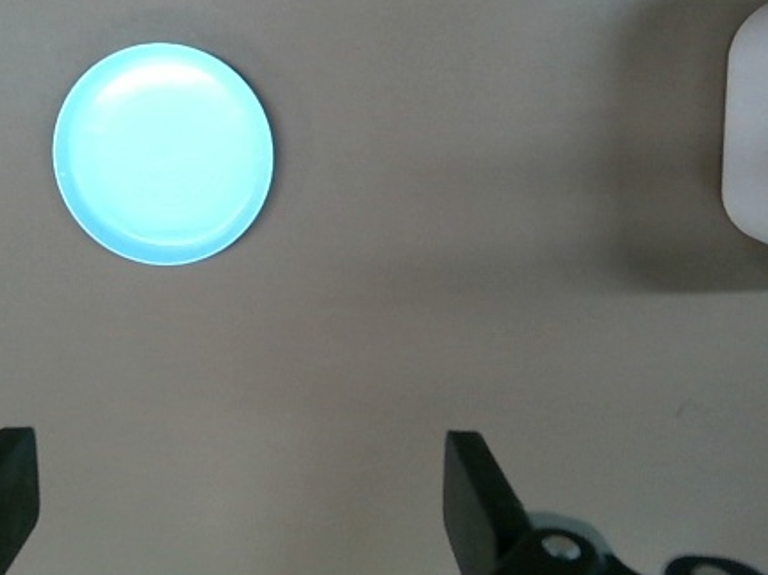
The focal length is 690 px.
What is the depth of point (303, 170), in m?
0.591
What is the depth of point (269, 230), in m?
0.601
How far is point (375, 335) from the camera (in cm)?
61.3
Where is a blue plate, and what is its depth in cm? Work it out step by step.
Pixel: (161, 139)
Opposite edges: (84, 75), (242, 233)
Apparent size = √((242 - 84)² + (233 - 75)²) = 223 px
Actual size ≈ 18.6 cm
Depth = focal length × actual size / apparent size = 690 × 18.6 / 223 = 57.6 cm
